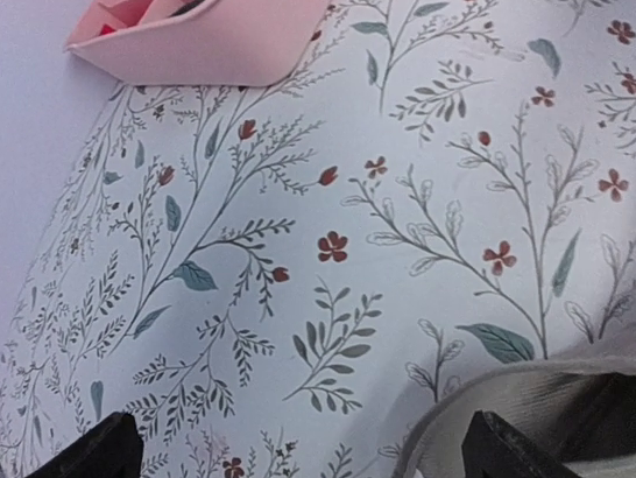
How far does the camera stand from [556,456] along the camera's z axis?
0.120m

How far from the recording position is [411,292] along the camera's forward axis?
0.169 meters

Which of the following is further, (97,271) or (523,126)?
(97,271)

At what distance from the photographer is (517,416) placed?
0.131 meters

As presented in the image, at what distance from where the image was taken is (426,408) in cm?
15.1

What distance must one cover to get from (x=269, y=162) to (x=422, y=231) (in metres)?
0.101

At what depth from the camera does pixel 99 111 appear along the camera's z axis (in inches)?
14.47

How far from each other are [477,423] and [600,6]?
223 millimetres

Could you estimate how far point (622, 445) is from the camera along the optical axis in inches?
4.23

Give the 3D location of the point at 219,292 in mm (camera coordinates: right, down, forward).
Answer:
(-56, 30, 219)

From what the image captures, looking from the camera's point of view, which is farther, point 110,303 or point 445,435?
point 110,303

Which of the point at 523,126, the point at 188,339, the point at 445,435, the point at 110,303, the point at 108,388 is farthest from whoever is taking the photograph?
the point at 110,303

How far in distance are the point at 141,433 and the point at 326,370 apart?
139 millimetres

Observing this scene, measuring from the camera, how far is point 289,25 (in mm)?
216

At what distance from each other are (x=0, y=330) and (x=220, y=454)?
0.350 m

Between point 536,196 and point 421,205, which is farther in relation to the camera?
point 421,205

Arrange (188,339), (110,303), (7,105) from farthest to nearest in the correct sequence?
(7,105), (110,303), (188,339)

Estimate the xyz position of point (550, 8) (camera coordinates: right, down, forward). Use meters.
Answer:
(0.132, -0.129, 0.172)

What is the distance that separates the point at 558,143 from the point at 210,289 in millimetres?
198

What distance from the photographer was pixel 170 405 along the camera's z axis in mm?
212

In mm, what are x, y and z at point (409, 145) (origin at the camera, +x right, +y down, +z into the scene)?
(46, -46, 191)

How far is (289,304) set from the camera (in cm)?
19.6

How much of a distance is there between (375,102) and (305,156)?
0.049m
